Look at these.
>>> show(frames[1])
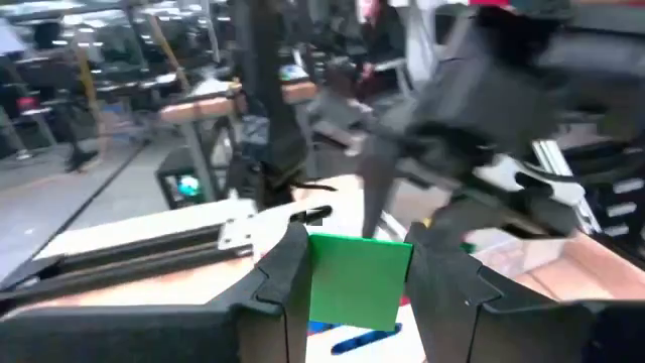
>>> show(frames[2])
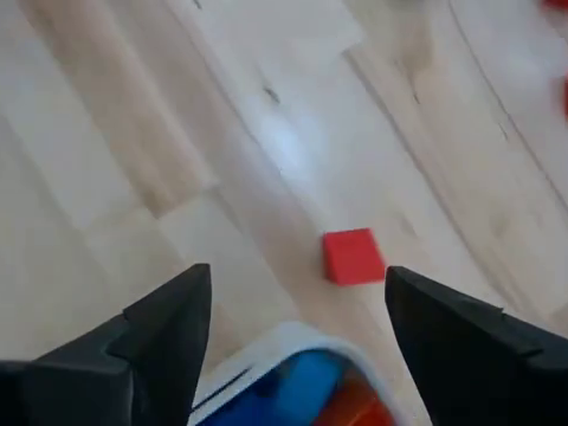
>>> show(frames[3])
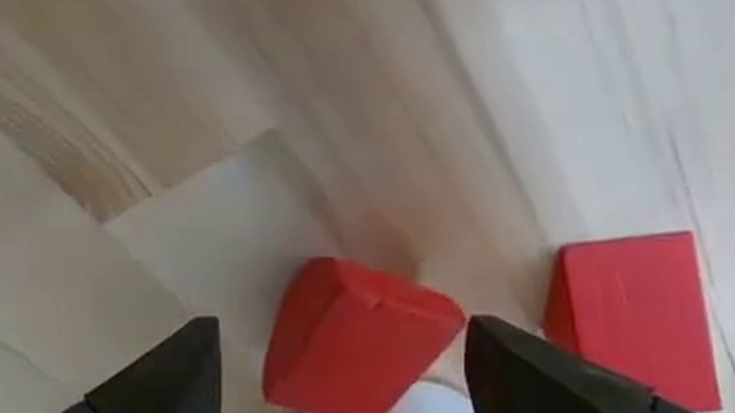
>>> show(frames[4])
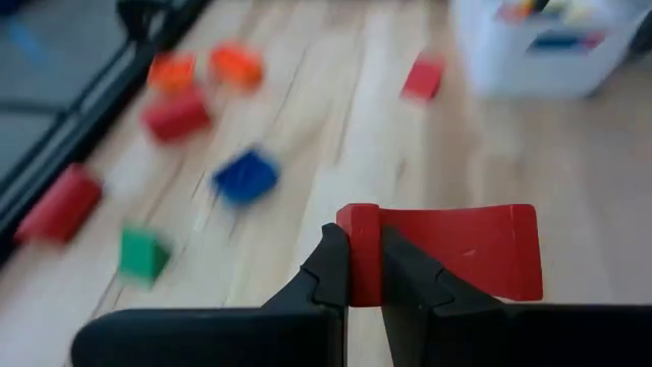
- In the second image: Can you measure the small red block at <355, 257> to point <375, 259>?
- The actual distance between the small red block at <355, 257> and point <375, 259> is close to 1 cm.
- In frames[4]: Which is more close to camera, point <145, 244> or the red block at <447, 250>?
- Weighing point <145, 244> against the red block at <447, 250> for camera distance, the nearer is the red block at <447, 250>.
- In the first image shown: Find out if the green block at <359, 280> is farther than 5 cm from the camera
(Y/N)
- Y
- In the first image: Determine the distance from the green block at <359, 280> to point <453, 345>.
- The estimated distance from point <453, 345> to the green block at <359, 280> is 3 cm.
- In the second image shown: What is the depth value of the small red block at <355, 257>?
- The distance between the lens and the small red block at <355, 257> is 23 cm.
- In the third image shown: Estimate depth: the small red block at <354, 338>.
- The small red block at <354, 338> appears at a camera distance of 12 cm.
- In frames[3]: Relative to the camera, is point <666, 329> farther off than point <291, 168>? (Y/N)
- Y
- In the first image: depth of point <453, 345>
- The picture puts point <453, 345> at a depth of 7 cm.
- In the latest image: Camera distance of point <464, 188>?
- The distance between the camera and point <464, 188> comes out to 27 cm.
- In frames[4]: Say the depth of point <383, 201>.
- The picture puts point <383, 201> at a depth of 27 cm.
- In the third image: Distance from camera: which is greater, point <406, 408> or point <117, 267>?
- Between point <406, 408> and point <117, 267>, the more distant from the lens is point <406, 408>.
